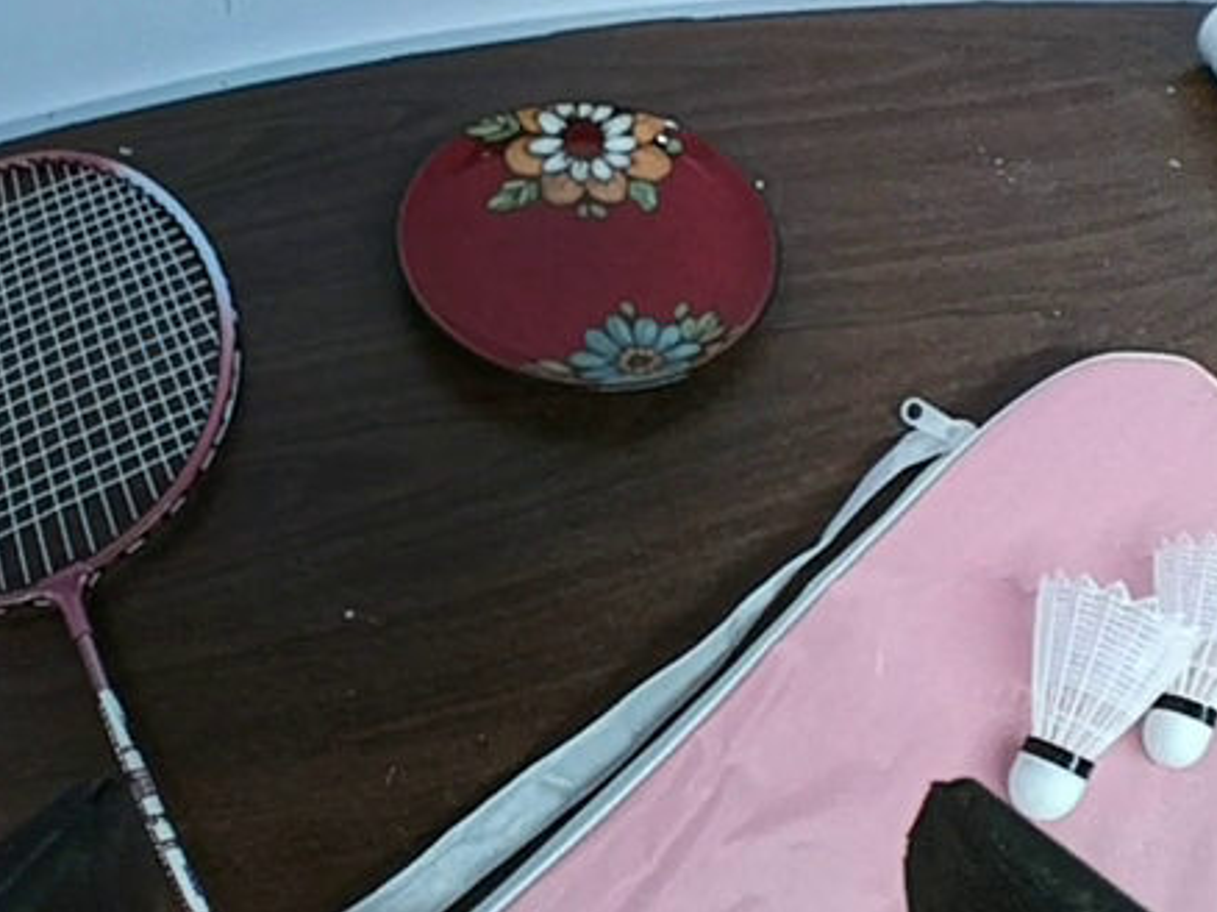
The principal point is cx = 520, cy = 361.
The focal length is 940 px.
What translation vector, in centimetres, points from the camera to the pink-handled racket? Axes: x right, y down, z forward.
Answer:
-20.5, -0.4, 35.6
